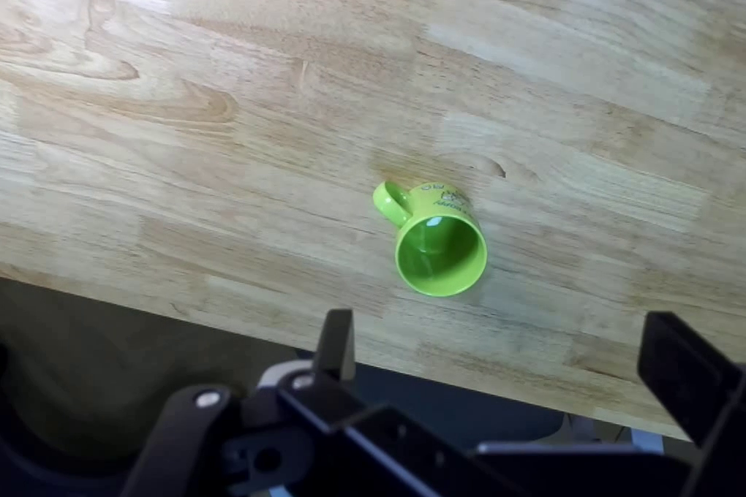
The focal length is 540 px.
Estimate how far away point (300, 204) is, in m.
0.571
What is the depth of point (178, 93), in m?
0.518
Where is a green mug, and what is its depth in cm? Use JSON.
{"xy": [441, 253], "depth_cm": 58.0}
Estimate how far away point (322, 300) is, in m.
0.625
